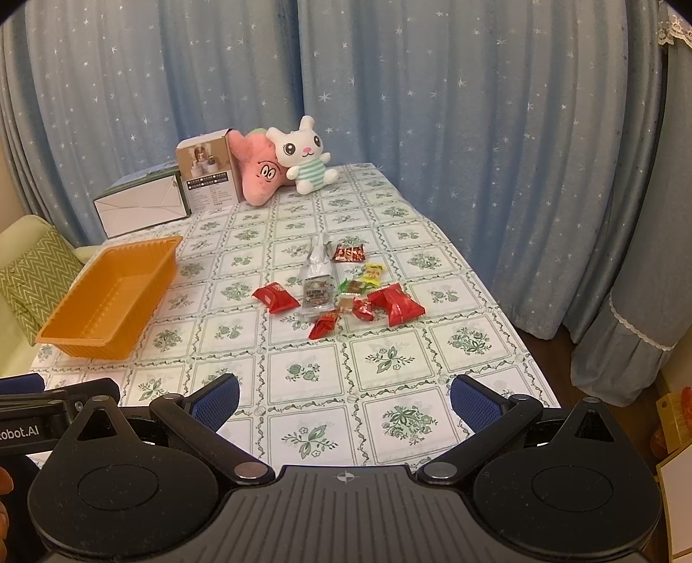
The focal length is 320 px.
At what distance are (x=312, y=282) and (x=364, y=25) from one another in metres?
0.772

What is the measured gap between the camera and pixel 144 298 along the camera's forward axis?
0.424 meters

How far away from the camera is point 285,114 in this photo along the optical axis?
80.9cm

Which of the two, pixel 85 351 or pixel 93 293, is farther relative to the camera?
pixel 93 293

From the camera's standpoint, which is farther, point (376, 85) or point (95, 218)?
point (95, 218)

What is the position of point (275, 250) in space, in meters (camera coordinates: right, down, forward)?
(-0.124, -0.088, 0.567)

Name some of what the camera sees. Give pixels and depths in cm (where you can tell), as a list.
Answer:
- silver pouch [318, 260]: 50.4 cm
- empty orange plastic tray [65, 335]

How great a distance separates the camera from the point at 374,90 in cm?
80.8

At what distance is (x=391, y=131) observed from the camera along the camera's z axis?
90.1 centimetres

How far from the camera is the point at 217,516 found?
0.141ft

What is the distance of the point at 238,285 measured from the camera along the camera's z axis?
50.2 centimetres

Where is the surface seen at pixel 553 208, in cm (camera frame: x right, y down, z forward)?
(75.4, -33.3, 96.1)

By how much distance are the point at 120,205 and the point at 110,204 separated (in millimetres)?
34

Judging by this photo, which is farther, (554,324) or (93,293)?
(554,324)

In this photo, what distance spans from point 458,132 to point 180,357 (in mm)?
936

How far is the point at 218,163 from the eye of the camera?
0.690 meters

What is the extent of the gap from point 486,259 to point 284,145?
871mm

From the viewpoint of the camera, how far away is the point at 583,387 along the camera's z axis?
1.048m
